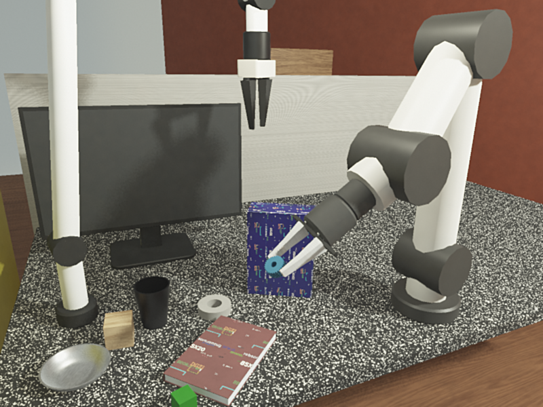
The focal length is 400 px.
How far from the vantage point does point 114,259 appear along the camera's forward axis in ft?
3.455

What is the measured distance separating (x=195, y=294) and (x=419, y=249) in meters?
0.498

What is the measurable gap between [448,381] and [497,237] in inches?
27.99

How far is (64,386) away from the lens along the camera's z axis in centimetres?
64.6

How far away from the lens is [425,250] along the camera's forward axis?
0.810 metres

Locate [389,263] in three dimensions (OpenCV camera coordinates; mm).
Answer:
(315, 161, 1078)

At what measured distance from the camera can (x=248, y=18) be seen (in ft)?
2.846

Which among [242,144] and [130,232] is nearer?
[130,232]

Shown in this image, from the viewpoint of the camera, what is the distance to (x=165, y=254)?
1.088 m

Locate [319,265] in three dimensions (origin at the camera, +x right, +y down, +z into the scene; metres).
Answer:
(0.126, 0.163, 1.061)

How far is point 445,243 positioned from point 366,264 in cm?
30.1

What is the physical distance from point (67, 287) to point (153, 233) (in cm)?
35.6

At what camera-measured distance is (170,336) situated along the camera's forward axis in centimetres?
77.4

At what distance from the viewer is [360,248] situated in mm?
1164

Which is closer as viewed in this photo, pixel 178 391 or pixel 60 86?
pixel 178 391

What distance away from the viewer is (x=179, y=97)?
1328 mm

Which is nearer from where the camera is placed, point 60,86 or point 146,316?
point 60,86
